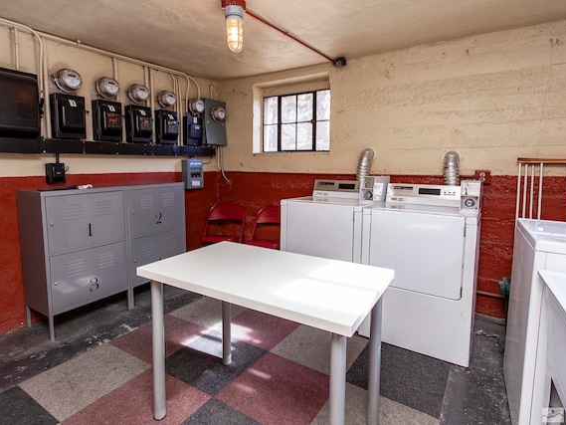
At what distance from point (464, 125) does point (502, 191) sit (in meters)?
0.66

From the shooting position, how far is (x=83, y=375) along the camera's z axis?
7.37 feet

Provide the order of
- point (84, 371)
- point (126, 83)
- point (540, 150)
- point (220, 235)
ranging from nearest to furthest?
1. point (84, 371)
2. point (540, 150)
3. point (126, 83)
4. point (220, 235)

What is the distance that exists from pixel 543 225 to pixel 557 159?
0.95 meters

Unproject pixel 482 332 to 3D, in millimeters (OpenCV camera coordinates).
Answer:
(1660, 999, 2822)

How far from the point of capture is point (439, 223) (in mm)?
2379

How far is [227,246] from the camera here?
2292 mm

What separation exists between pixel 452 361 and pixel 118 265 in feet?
9.44

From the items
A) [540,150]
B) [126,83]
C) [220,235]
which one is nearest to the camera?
[540,150]

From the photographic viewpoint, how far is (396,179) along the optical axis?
133 inches

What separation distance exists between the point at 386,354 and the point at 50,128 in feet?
10.9

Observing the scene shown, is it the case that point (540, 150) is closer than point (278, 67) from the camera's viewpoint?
Yes

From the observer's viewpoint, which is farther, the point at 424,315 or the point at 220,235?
the point at 220,235

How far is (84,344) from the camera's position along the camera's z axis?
262 cm

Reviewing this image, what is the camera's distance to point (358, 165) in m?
3.44

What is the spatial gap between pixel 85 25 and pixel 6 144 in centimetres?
111

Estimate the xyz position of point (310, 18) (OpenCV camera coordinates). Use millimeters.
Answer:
(209, -1454, 2557)

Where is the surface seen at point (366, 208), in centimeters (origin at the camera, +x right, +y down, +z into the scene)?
(65, -3, 267)

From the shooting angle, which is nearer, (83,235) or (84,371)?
(84,371)

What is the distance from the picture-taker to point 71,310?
9.85 ft

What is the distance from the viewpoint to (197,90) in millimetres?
4262

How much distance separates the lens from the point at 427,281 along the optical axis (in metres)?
2.46

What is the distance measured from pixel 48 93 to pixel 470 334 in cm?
384
